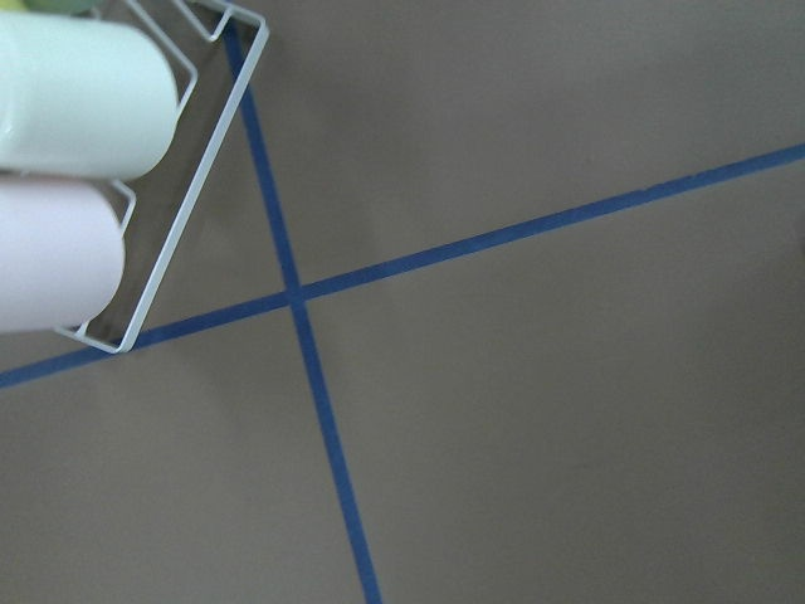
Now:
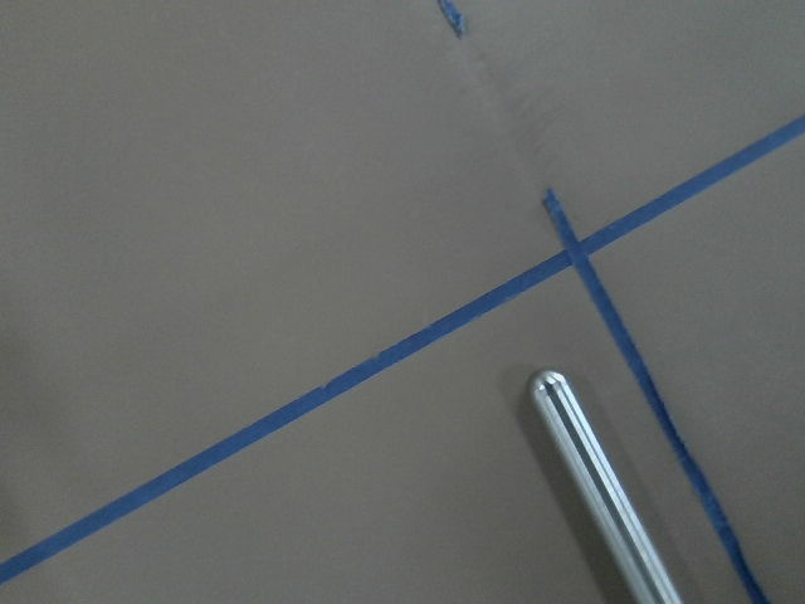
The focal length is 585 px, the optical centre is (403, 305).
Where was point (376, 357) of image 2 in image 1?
[693, 176]
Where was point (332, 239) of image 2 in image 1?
[675, 69]
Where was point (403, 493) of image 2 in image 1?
[693, 297]
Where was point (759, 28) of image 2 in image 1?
out of view
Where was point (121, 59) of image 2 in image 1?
out of view
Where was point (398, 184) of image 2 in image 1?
[740, 35]
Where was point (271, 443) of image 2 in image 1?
[589, 227]
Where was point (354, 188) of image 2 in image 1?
[701, 30]
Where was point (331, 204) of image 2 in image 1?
[680, 40]
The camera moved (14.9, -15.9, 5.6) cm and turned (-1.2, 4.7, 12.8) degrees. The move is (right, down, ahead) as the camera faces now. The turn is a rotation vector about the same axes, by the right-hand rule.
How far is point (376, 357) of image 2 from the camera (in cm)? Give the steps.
Match in image 1: (693, 176)
Lens distortion: small
Corrected for the turn = (693, 176) rotated by (1.2, -4.7, -12.8) degrees = (602, 114)
Parallax in y = 114 - 357 = -243 px
Pixels from centre = 114 - 305 = -191 px
Depth = (focal length · move down - pixels from centre · move ahead) / parallax = (585 · (-15.9) - (-191) · 5.6) / (-243) = (-9301.5 - (-1069.6)) / (-243) = -8231.9 / (-243) = 33.9 cm
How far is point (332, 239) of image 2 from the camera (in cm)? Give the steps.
Match in image 1: (675, 69)
Lens distortion: small
Corrected for the turn = (675, 69) rotated by (1.2, -4.7, -12.8) degrees = (563, 14)
Parallax in x = 563 - 332 = 231 px
Pixels from centre = 563 - 403 = 160 px
Depth = (focal length · move right - pixels from centre · move ahead) / parallax = (585 · 14.9 - 160 · 5.6) / 231 = (8716.5 - 896) / 231 = 7820.5 / 231 = 33.9 cm
